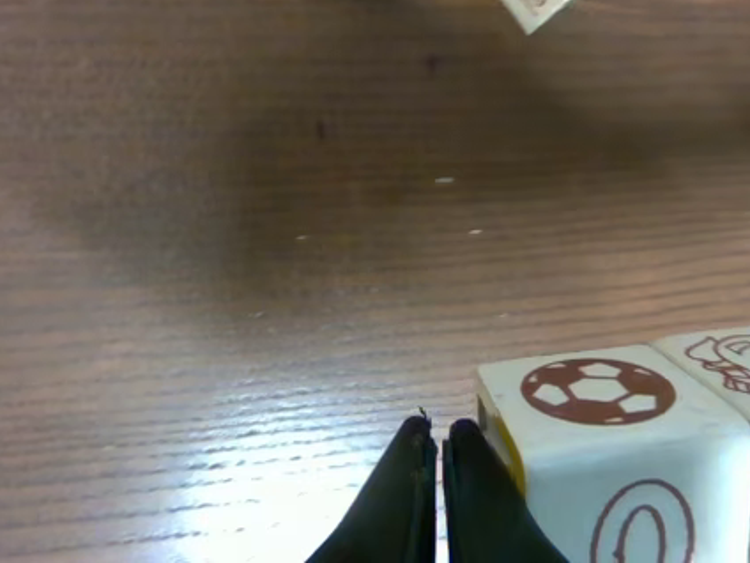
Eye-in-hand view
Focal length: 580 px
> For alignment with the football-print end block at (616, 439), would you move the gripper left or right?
Right for the football-print end block at (616, 439).
